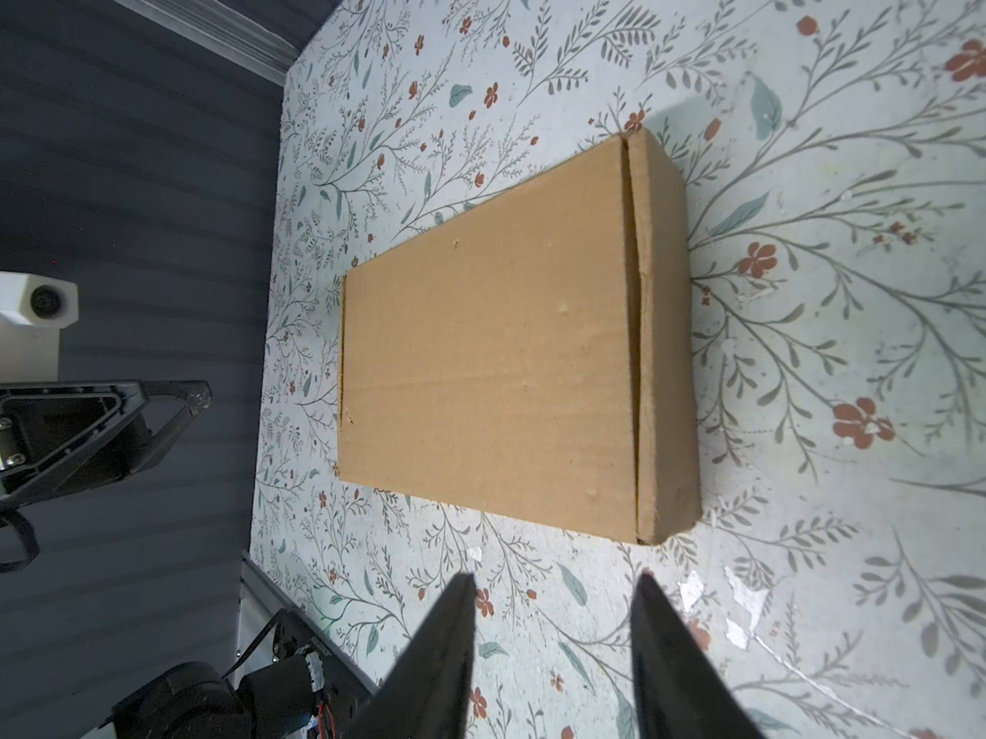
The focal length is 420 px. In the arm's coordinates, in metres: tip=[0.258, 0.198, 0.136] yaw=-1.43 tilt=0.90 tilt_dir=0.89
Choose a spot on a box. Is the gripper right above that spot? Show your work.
Box: at (519, 383)
Where the gripper would land: (728, 508)
Gap right in the picture: about -0.085 m
Gap up in the picture: about 0.055 m
Picture right, in the arm's axes = (cos(yaw), sin(yaw)) = (cos(-1.43), sin(-1.43)) = (0.140, -0.990)
Picture up, in the arm's axes = (-sin(yaw), cos(yaw)) = (0.990, 0.140)
Move = gap right * picture right + gap up * picture up = -0.085 * (0.140, -0.990) + 0.055 * (0.990, 0.140) = (0.043, 0.092) m
Goal = tip + move = (0.258, 0.198) + (0.043, 0.092) = (0.301, 0.290) m
Distance to move = sqrt(0.043^2 + 0.092^2) = 0.102 m
Lined up (within 0.02 m)? 0.102 >= 0.02, so no
